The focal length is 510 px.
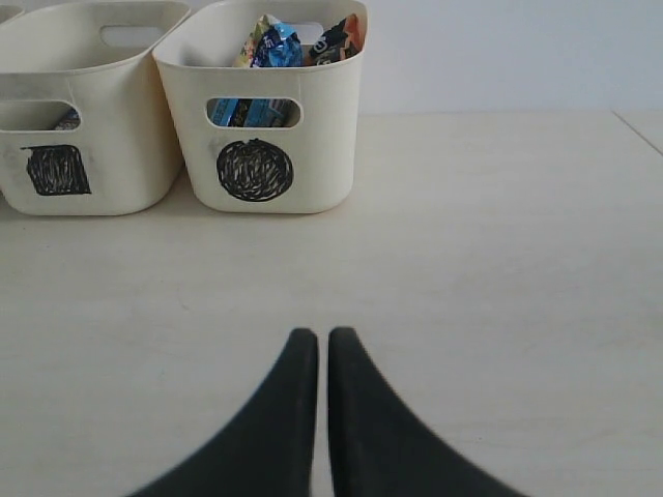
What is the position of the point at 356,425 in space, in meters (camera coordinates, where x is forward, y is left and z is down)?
(0.077, -0.004, 0.030)

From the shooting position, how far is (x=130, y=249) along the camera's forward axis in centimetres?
44.3

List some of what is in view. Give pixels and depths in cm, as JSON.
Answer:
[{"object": "circle bin", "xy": [321, 155], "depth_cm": 44.0}]

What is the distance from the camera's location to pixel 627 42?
0.617 meters

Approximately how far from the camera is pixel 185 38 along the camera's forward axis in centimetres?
49.7

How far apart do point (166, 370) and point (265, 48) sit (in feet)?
0.965

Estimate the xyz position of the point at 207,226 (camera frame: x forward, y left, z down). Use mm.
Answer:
(470, 112, -1)

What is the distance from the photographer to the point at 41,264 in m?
0.427

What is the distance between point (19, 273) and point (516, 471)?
1.281 ft

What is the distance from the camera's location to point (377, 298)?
386 mm

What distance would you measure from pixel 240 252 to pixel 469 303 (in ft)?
0.631

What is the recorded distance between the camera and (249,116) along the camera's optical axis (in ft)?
1.556

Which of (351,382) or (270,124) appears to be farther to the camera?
(270,124)

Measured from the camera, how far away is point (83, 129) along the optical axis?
420 mm

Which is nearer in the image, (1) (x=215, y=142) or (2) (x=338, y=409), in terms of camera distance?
(2) (x=338, y=409)

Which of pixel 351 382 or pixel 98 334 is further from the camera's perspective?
pixel 98 334

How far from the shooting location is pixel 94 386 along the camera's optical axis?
32.5 centimetres

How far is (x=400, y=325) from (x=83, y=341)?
22.2cm
